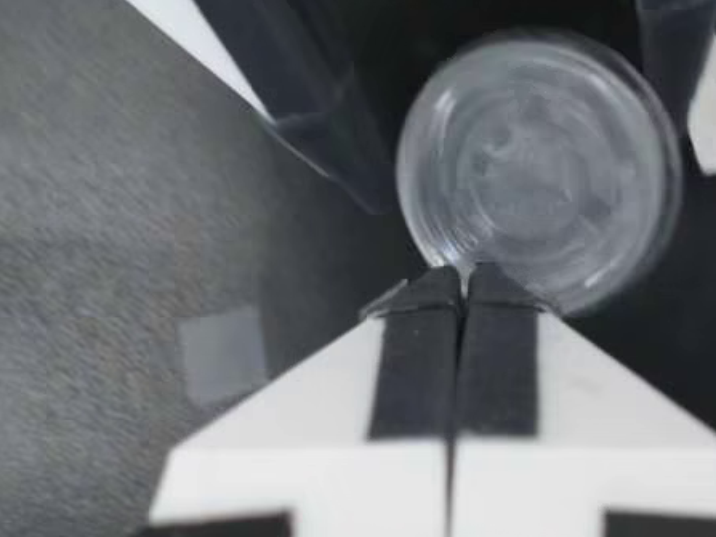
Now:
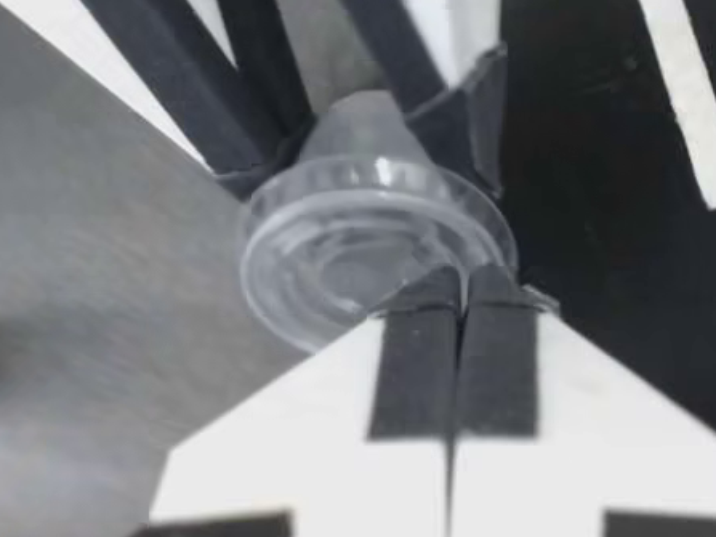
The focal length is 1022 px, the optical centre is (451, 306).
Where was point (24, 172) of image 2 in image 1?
out of view
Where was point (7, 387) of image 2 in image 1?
out of view
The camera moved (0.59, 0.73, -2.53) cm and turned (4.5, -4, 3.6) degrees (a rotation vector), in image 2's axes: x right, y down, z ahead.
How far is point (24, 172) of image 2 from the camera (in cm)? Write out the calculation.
Match in image 1: out of view, so can't triangulate
Depth by eye ≈ 29.7 cm
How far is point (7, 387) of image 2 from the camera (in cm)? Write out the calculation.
Match in image 1: out of view, so can't triangulate
Depth by eye ≈ 28.7 cm
